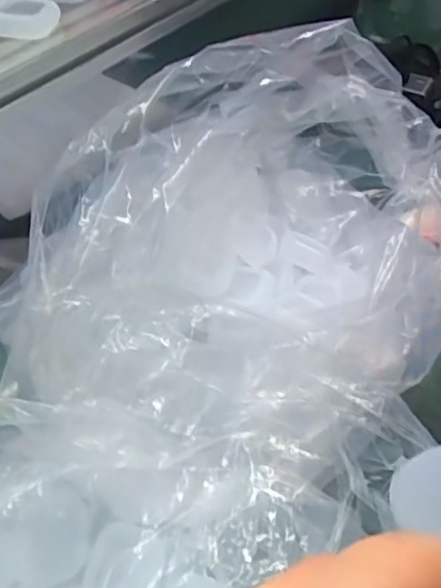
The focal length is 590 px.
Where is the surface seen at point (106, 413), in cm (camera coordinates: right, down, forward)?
(-6.8, 7.0, 35.9)

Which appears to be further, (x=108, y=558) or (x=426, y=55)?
(x=426, y=55)

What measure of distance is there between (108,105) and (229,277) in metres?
0.512

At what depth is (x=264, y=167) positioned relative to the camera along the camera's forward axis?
618mm

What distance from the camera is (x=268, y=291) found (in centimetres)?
47.4

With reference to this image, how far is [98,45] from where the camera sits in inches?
19.47

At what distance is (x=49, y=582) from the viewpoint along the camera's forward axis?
406 millimetres

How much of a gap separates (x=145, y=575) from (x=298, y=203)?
344 millimetres

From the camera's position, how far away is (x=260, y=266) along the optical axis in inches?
18.98

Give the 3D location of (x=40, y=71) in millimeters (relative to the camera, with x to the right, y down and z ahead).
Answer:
(-149, -183, 468)

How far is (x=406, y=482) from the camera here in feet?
0.455

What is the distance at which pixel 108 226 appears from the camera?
1.264ft

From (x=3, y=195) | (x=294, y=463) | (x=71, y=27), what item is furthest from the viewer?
(x=3, y=195)

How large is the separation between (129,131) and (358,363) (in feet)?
0.748

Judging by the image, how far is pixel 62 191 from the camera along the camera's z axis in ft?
1.300

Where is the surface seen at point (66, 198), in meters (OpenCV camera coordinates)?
(-0.104, -0.064, 0.392)

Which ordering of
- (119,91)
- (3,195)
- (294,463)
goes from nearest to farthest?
(294,463), (3,195), (119,91)

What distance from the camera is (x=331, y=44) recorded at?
484 millimetres

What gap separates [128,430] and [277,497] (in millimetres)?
96

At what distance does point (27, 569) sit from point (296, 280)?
0.911 ft

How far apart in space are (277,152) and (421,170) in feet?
0.462

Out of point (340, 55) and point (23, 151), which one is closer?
point (340, 55)

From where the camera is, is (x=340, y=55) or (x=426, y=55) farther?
(x=426, y=55)
